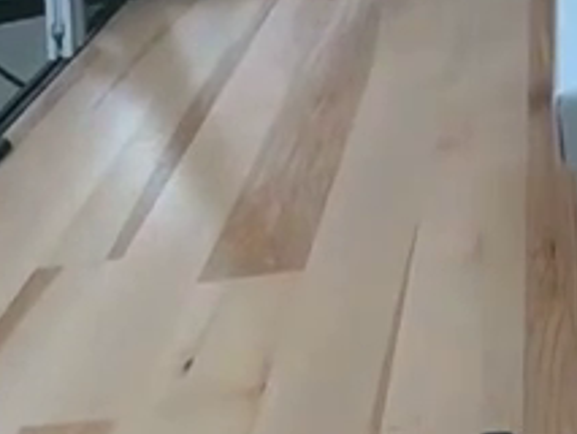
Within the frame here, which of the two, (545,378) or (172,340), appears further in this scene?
(172,340)

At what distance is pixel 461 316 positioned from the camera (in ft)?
0.96

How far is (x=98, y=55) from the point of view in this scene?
2.105 feet

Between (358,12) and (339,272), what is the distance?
0.920 feet

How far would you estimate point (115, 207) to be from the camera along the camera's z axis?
43.9 centimetres

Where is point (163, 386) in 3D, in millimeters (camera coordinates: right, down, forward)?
(-42, 59, 311)

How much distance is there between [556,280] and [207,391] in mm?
125

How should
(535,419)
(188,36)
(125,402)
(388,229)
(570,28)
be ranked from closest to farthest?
(570,28) → (535,419) → (125,402) → (388,229) → (188,36)

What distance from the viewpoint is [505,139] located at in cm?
38.5

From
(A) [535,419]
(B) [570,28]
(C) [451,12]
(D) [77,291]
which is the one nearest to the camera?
(B) [570,28]

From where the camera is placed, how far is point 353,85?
479 millimetres

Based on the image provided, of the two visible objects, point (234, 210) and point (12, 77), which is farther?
point (12, 77)

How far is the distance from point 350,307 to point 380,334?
2.1cm

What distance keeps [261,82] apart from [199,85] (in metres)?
0.04

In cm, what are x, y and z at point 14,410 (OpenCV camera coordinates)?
(-9.6, 7.0, 32.6)

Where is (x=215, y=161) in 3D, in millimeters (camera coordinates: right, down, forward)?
(-34, -26, 451)

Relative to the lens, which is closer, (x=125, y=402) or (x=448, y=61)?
(x=125, y=402)

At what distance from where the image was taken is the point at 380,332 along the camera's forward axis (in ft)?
0.98

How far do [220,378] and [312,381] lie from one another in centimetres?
3.5

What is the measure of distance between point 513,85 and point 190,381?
0.22 meters

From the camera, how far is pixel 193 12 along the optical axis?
0.67 m

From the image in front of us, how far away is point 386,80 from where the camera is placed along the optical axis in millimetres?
474

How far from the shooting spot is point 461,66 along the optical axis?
0.46m
